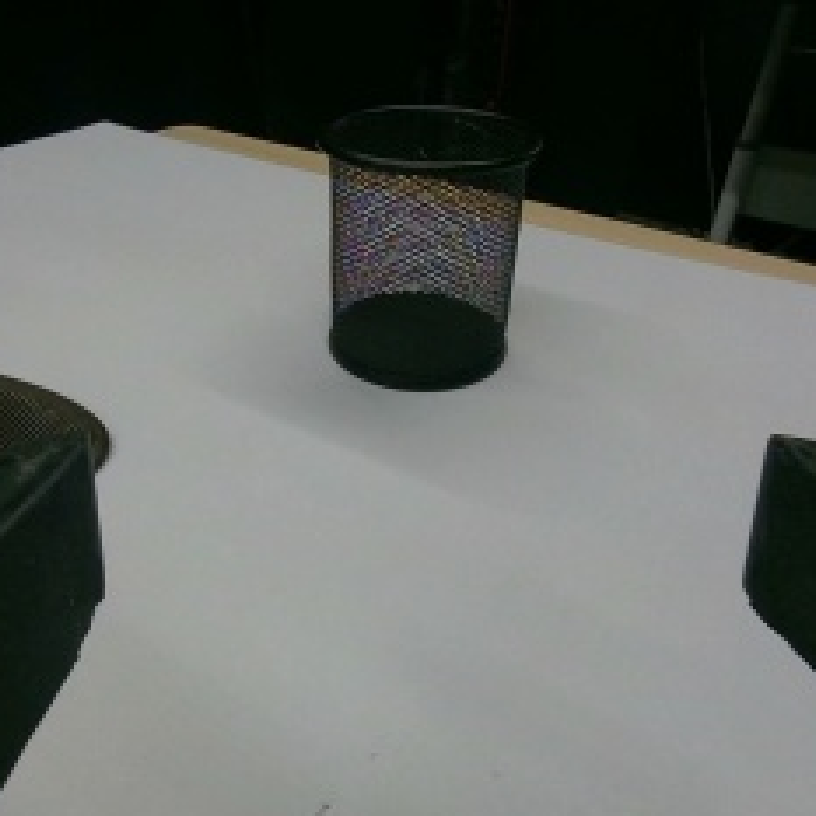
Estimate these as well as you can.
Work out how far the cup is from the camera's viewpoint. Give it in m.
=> 0.311 meters
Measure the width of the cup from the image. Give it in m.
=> 0.074 meters
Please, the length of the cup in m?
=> 0.127 meters
